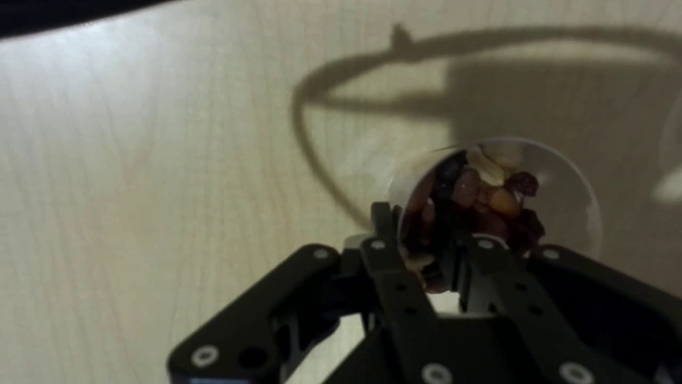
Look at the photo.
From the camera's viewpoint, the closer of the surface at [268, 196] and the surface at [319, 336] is the surface at [319, 336].
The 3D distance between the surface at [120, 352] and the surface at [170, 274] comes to 59 millimeters.
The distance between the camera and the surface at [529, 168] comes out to 215 millimeters.
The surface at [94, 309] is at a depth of 218 millimeters.
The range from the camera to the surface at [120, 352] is 227 millimeters.
